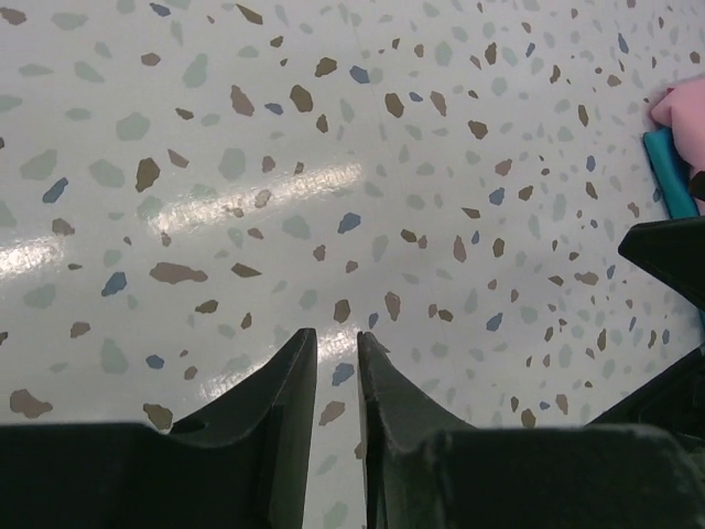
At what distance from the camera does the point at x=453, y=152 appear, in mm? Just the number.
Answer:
335
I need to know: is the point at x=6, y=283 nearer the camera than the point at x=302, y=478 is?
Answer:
No
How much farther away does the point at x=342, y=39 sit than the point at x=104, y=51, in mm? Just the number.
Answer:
61
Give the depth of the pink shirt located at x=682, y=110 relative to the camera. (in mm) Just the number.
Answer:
412
